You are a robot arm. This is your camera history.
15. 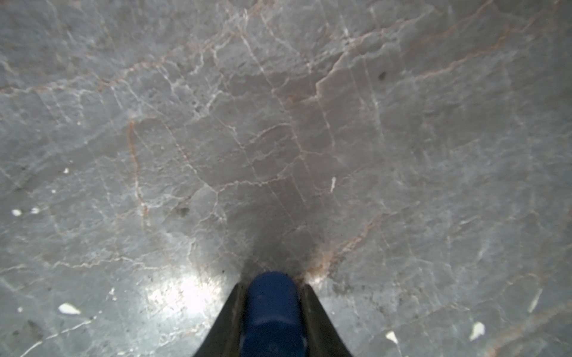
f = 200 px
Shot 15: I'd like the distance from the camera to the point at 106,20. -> approximately 75 millimetres
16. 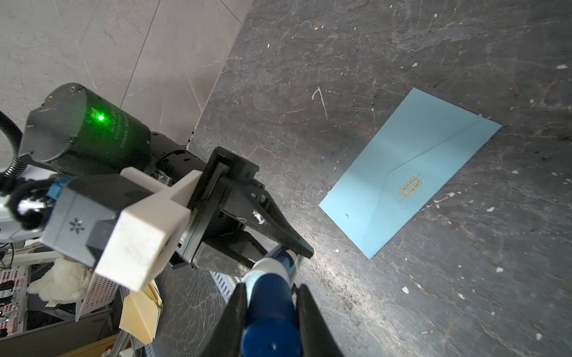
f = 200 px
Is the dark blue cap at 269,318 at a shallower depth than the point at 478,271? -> yes
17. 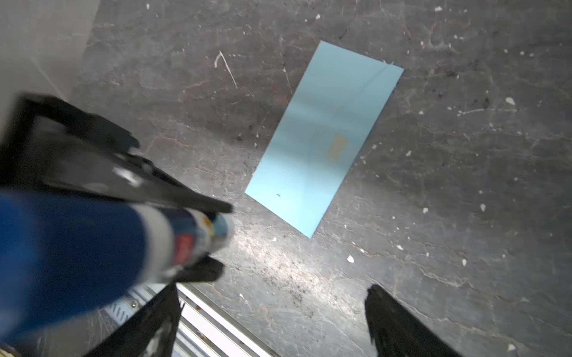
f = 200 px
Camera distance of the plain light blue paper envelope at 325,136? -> approximately 259 millimetres
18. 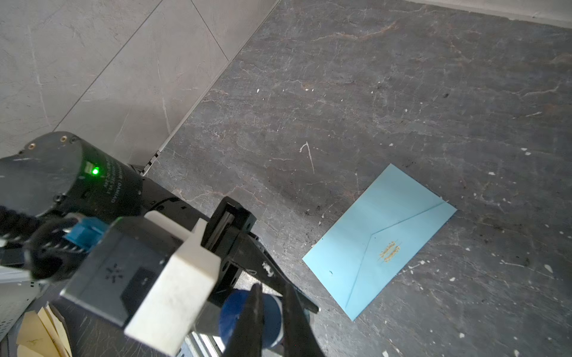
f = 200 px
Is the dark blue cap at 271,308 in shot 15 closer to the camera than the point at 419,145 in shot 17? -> yes
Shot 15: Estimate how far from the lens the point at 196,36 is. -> approximately 77 millimetres
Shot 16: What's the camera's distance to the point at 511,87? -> approximately 236 millimetres
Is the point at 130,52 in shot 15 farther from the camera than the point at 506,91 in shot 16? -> no
